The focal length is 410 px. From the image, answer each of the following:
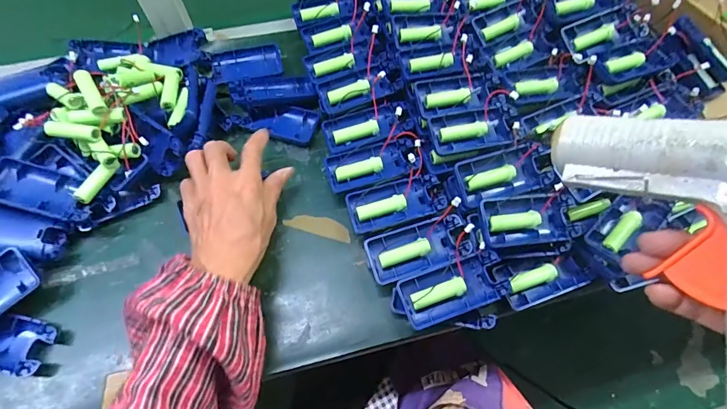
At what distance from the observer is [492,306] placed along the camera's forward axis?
0.38m

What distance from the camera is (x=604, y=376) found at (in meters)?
1.01

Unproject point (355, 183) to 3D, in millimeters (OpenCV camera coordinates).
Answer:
(-8, -21, 409)

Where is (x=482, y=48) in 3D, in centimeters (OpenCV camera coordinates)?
(13.3, -17.5, 46.0)

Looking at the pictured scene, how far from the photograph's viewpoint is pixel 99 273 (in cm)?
38.5

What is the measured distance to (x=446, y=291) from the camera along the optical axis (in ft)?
1.17

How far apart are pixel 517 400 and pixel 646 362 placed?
700 millimetres

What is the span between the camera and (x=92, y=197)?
1.220 ft

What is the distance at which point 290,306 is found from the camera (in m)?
0.38

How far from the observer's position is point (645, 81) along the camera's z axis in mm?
452

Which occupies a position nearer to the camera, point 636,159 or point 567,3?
point 636,159

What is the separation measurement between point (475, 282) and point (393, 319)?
0.268 feet

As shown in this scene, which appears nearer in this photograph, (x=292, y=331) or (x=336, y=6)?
(x=292, y=331)

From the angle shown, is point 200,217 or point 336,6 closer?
point 200,217

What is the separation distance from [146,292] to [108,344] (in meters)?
0.11

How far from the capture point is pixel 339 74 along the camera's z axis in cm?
45.7

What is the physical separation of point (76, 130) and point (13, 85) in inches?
4.90

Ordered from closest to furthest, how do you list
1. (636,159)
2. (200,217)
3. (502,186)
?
(636,159) → (200,217) → (502,186)

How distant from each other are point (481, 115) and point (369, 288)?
20.7 centimetres

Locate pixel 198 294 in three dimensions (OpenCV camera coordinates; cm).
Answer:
(-11.8, 6.4, 29.2)

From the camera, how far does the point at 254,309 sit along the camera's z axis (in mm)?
325

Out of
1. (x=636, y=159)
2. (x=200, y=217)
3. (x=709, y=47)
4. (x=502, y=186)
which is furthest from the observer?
(x=709, y=47)

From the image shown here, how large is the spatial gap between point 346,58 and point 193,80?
0.554 feet
